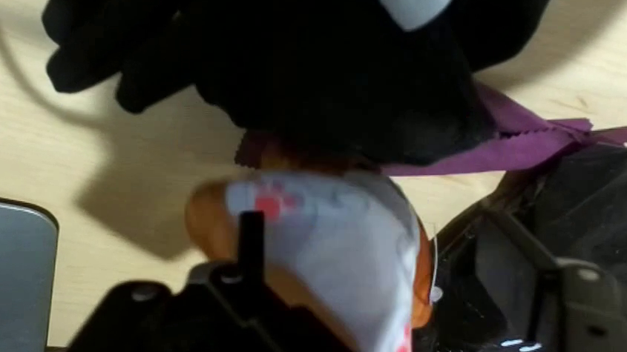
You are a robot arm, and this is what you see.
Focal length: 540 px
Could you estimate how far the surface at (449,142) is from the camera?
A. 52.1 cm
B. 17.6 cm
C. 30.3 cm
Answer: B
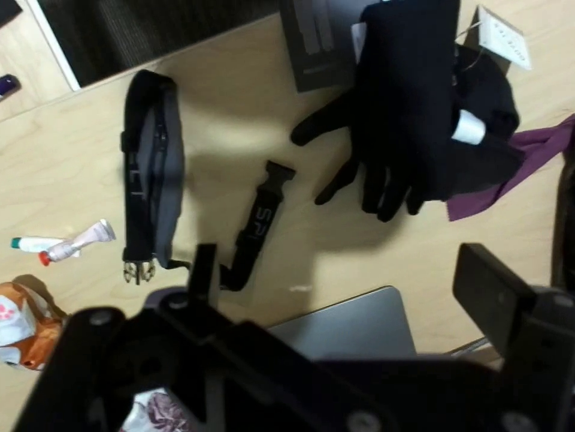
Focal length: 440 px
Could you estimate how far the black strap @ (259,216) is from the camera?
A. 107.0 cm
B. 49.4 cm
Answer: B
